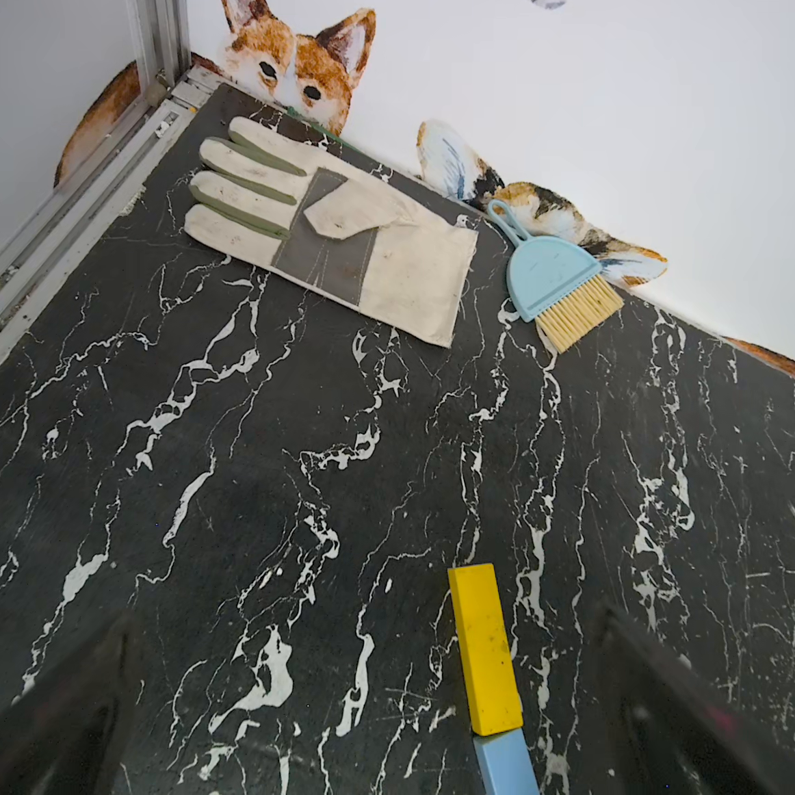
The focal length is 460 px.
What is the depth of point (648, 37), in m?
0.344
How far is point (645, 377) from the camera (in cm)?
44.5
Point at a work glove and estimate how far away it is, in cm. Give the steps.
Location: (292, 209)
Opposite edges: (203, 170), (462, 285)
Size in the image = √((462 - 203)² + (285 - 170)²) = 283 px
Physical size ≈ 24.2 cm
Distance from the camera = focal length · physical size / size in the image = 460 · 24.2 / 283 = 39.3 cm
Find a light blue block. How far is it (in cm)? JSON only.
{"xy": [502, 750], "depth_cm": 27.7}
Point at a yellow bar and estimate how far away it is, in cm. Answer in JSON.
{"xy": [479, 619], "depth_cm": 30.4}
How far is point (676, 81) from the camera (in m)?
0.358
